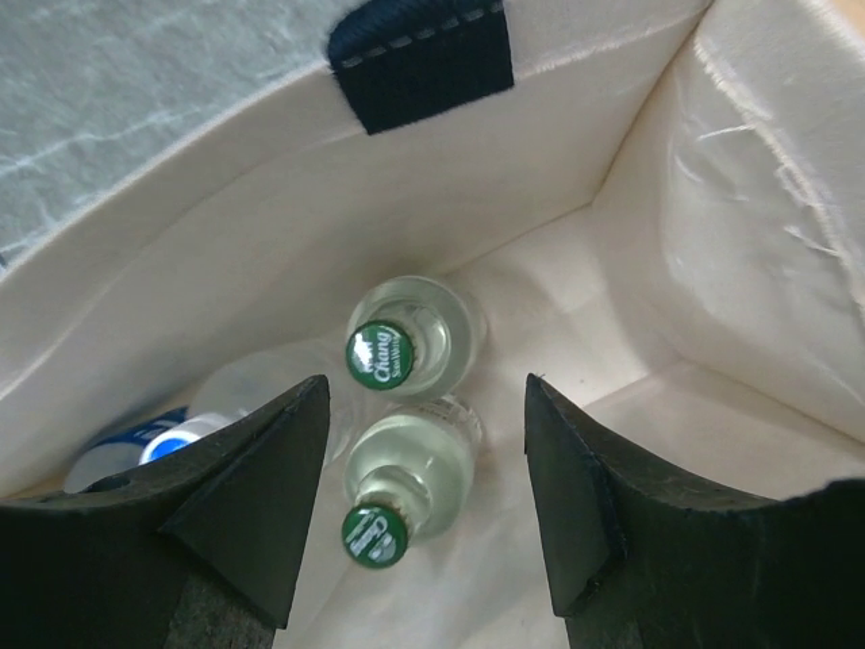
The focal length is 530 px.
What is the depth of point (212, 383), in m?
0.217
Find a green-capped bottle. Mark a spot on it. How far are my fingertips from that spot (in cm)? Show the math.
Where the fingertips would meet: pixel (423, 387), depth: about 14.9 cm
Green-capped bottle: pixel (415, 331), depth: about 22.1 cm
Ahead = object depth - fingertip depth = 22.1 - 14.9 = 7.2 cm
Right of the fingertips: about -0.6 cm
Down from the fingertips: about -1.4 cm
Total distance = sqrt(ahead^2 + right^2 + down^2) = sqrt(7.2^2 + (-0.6)^2 + (-1.4)^2) = 7.4 cm
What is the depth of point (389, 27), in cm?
10.6
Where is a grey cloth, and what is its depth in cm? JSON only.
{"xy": [110, 80], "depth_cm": 39.4}
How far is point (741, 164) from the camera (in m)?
0.134
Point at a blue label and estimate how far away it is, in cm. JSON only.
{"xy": [137, 436], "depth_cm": 23.3}
